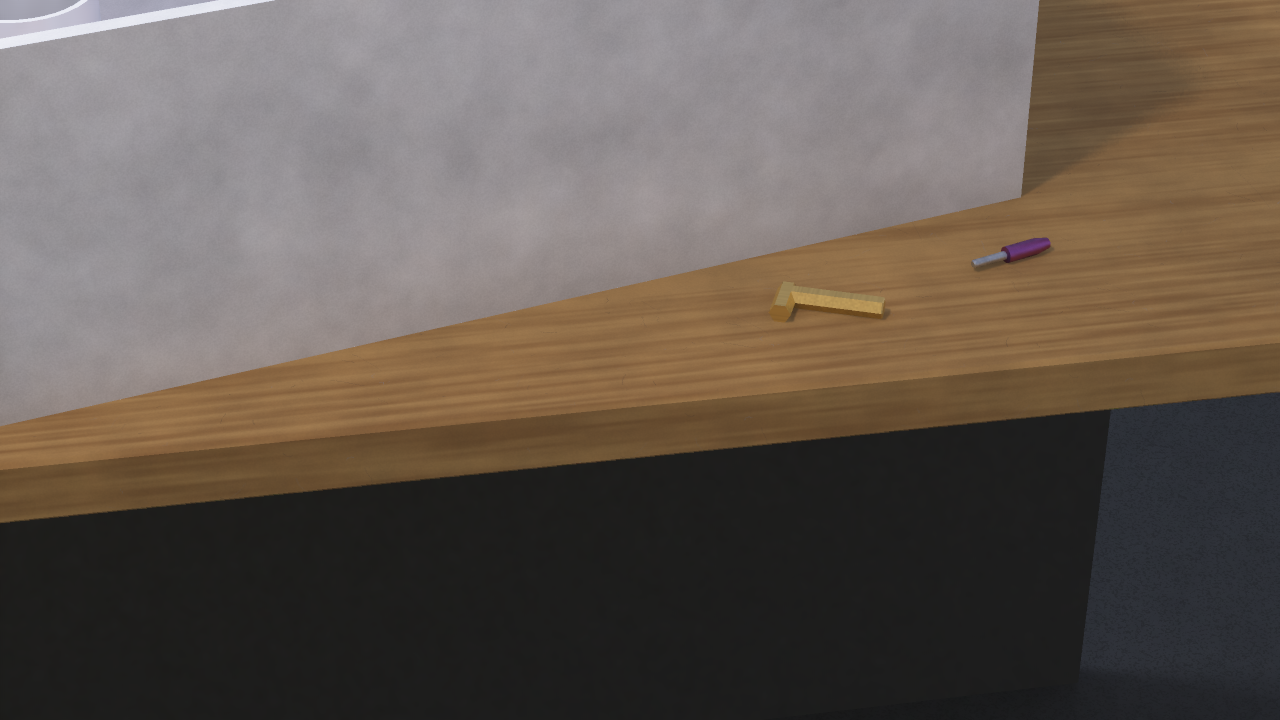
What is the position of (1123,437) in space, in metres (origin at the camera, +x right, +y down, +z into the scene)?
(0.446, 0.072, 2.504)

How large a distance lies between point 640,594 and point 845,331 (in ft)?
3.006

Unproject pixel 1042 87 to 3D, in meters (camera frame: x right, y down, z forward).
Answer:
(0.205, -0.139, 1.381)

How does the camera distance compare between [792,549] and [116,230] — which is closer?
[116,230]

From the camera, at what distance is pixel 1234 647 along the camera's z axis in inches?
88.62

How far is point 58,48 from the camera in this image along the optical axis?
41.30 inches

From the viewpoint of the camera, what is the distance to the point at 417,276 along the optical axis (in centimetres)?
117.1

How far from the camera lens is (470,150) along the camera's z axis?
114.9 cm

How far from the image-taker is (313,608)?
203.1 cm

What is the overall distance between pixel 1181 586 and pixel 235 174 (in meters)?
1.389

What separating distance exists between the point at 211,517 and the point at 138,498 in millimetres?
855

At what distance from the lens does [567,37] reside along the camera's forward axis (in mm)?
1140

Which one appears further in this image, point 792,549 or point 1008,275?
point 792,549

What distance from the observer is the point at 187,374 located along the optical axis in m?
1.150

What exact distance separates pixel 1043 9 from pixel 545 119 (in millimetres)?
404

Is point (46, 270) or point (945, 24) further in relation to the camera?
point (945, 24)

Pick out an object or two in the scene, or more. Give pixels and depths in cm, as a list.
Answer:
- hex key (823, 302): 119.8 cm

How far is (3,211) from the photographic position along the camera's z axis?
107.5 cm
